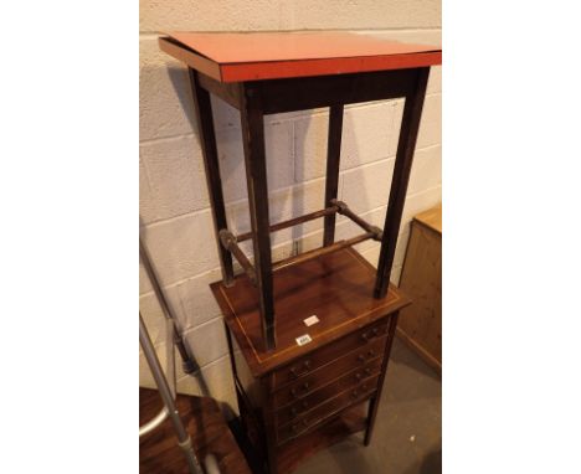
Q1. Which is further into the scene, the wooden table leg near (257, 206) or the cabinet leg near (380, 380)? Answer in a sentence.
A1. Given the wooden table leg near (257, 206) and the cabinet leg near (380, 380), the farther one from the lens is the cabinet leg.

